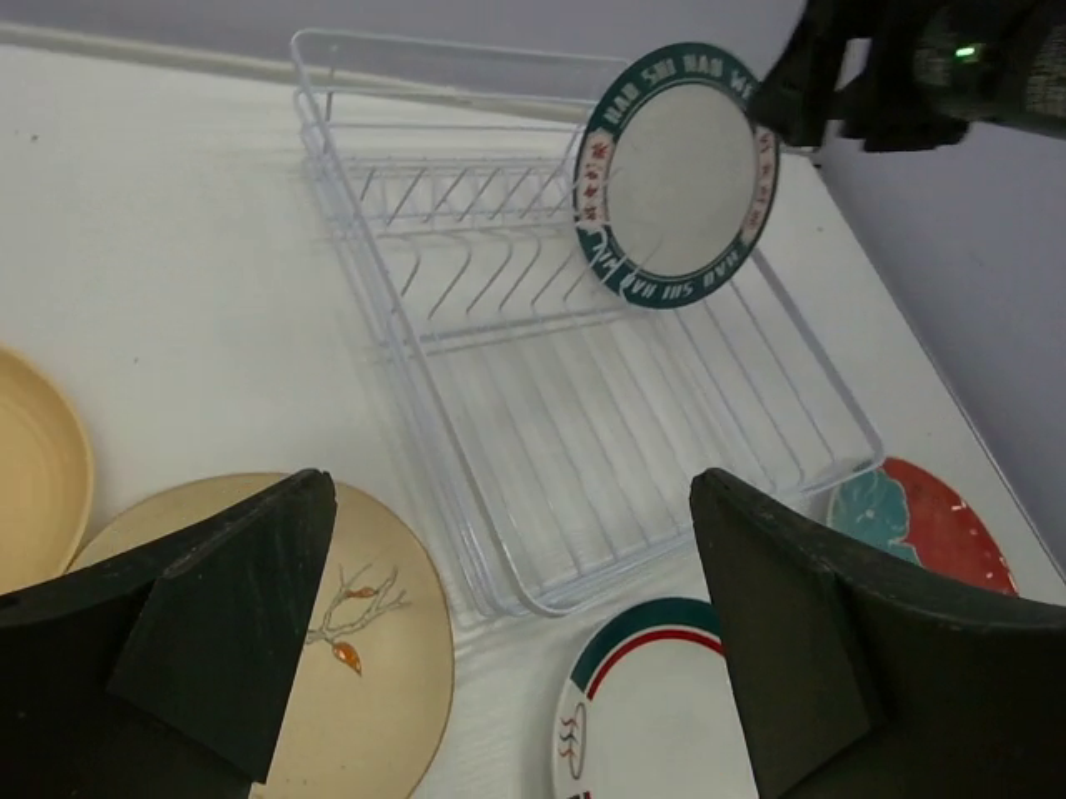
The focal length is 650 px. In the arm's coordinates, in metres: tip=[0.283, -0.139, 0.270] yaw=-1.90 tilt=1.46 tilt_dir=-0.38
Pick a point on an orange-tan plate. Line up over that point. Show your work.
Orange-tan plate: at (363, 724)
Going straight down, the gripper lands at: (343, 673)
Error right in the picture ≈ 0.015 m
Error up in the picture ≈ -0.025 m
Picture right, in the arm's axes = (cos(yaw), sin(yaw)) = (cos(-1.90), sin(-1.90)) = (-0.323, -0.946)
Picture up, in the arm's axes = (-sin(yaw), cos(yaw)) = (0.946, -0.323)
Move = error right × picture right + error up × picture up = 0.015 × (-0.323, -0.946) + (-0.025) × (0.946, -0.323) = (-0.028, -0.006) m
Goal = tip + move = (0.283, -0.139) + (-0.028, -0.006) = (0.255, -0.145) m
Length of the move = √((-0.028)² + (-0.006)²) = 0.029 m
Lined up to begin with (within 0.02 m)? 0.029 ≥ 0.02, so no
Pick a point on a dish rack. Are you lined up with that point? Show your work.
Dish rack: at (568, 408)
Going straight down, the gripper lands at: (343, 673)
Error right in the picture ≈ 0.141 m
Error up in the picture ≈ 0.202 m
Picture right, in the arm's axes = (cos(yaw), sin(yaw)) = (cos(-1.90), sin(-1.90)) = (-0.323, -0.946)
Picture up, in the arm's axes = (-sin(yaw), cos(yaw)) = (0.946, -0.323)
Move = error right × picture right + error up × picture up = 0.141 × (-0.323, -0.946) + 0.202 × (0.946, -0.323) = (0.146, -0.199) m
Goal = tip + move = (0.283, -0.139) + (0.146, -0.199) = (0.429, -0.338) m
Length of the move = √(0.146² + (-0.199)²) = 0.247 m
Lined up (within 0.02 m)? 0.247 ≥ 0.02, so no
